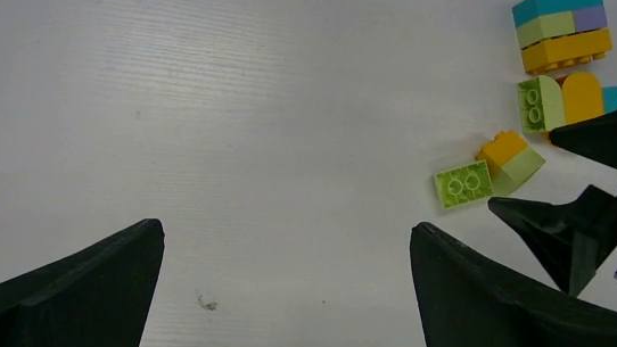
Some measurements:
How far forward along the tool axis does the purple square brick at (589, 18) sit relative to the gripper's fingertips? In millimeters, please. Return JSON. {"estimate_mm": 261}
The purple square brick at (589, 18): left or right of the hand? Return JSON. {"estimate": "right"}
